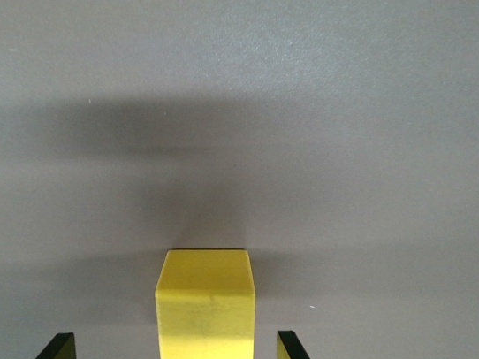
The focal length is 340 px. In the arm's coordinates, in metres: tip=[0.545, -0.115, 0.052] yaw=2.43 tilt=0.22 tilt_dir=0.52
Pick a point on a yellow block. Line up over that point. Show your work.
Yellow block: pixel (206, 295)
Where the gripper would land: (178, 331)
Error right in the image ≈ 0.014 m
Error up in the image ≈ 0.021 m
Image right, in the arm's axes = (cos(yaw), sin(yaw)) = (cos(2.43), sin(2.43)) = (-0.757, 0.653)
Image up, in the arm's axes = (-sin(yaw), cos(yaw)) = (-0.653, -0.757)
Move = error right · image right + error up · image up = 0.014 · (-0.757, 0.653) + 0.021 · (-0.653, -0.757) = (-0.024, -0.007) m
Target = tip + move = (0.545, -0.115) + (-0.024, -0.007) = (0.521, -0.122) m
Length of the move = √((-0.024)² + (-0.007)²) = 0.025 m
Lined up to begin with (within 0.02 m)? 0.025 ≥ 0.02, so no
